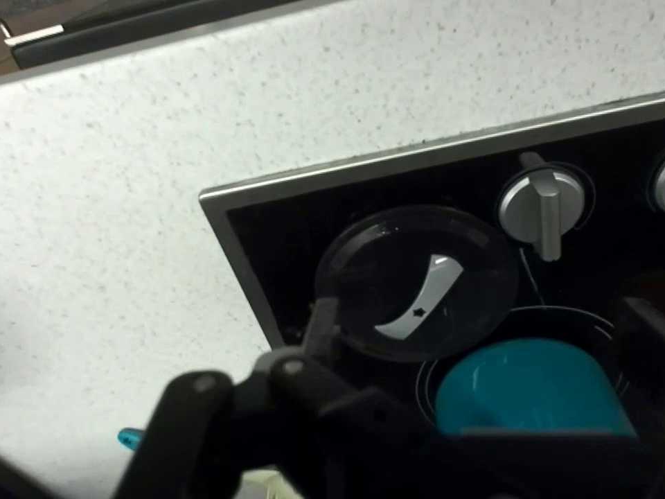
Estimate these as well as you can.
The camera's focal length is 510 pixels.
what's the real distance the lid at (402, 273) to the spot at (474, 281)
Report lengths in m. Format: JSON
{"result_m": 0.039}
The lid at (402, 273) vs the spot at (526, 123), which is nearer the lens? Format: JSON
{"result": "spot at (526, 123)"}
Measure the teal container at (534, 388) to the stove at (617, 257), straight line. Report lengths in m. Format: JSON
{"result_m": 0.084}
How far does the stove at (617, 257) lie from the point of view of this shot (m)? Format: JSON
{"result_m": 0.262}
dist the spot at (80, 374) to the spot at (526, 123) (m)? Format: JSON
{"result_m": 0.313}
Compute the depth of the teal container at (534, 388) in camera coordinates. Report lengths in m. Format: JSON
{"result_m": 0.268}
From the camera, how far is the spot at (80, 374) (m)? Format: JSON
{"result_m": 0.348}
